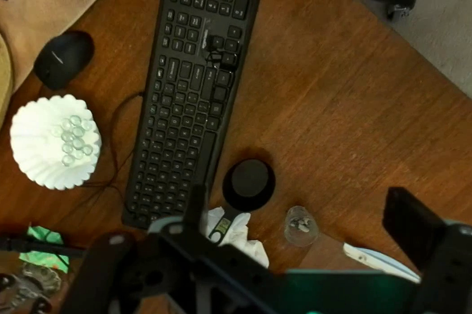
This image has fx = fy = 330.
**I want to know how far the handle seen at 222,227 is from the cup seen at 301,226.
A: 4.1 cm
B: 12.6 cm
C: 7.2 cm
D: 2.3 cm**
B: 12.6 cm

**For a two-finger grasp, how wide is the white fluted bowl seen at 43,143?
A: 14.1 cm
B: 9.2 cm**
A: 14.1 cm

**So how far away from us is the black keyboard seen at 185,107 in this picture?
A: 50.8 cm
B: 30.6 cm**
A: 50.8 cm

